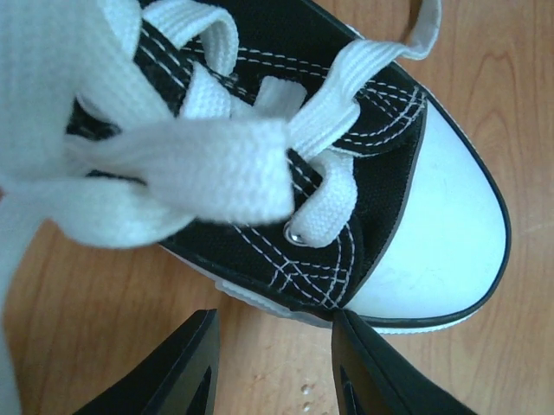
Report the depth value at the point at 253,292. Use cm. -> 8.4 cm
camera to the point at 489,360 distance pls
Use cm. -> 14.9 cm
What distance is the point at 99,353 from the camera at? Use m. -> 0.102 m
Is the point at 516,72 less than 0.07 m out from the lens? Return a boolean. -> False
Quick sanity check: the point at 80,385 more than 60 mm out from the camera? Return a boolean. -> True
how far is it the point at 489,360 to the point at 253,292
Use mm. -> 129 mm
